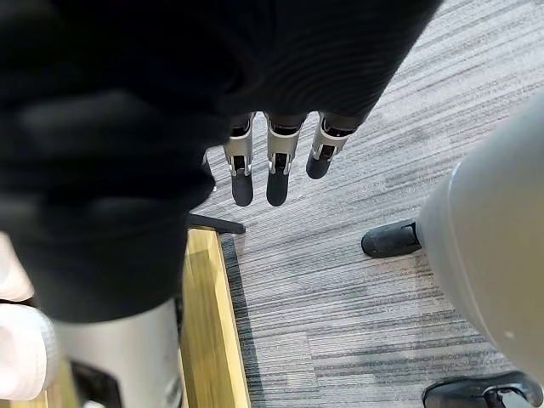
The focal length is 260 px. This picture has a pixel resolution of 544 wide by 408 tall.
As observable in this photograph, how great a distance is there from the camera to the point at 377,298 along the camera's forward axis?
528mm

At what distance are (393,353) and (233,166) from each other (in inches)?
21.34

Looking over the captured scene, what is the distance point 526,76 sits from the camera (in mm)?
452

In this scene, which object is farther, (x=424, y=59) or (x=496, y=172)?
(x=424, y=59)

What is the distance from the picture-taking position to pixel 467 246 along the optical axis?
136mm

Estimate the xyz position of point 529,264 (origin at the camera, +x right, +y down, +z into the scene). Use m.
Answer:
(0.104, 0.020, 0.099)

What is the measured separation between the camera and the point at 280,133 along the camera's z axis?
0.127 metres

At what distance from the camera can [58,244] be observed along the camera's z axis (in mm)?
47

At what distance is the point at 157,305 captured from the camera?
0.061 metres

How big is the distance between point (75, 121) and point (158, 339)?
52 mm

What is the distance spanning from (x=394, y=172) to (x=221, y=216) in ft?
1.448

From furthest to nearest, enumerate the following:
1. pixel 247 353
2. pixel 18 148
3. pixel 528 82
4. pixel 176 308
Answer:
pixel 247 353 > pixel 528 82 > pixel 176 308 > pixel 18 148

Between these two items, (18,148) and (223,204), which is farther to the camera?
(223,204)

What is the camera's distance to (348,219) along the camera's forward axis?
566 millimetres

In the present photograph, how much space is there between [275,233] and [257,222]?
6.0 cm

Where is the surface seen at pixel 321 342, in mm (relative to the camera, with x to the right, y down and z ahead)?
(126, 287, 568)

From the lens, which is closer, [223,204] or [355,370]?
[355,370]

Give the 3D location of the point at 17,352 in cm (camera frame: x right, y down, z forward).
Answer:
(-22.9, 12.9, 23.2)

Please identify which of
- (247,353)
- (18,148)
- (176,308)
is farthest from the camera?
(247,353)

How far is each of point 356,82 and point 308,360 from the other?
634 millimetres

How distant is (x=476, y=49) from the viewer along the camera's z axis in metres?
0.489

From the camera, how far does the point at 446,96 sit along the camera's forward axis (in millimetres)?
505

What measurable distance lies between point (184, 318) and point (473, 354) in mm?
576
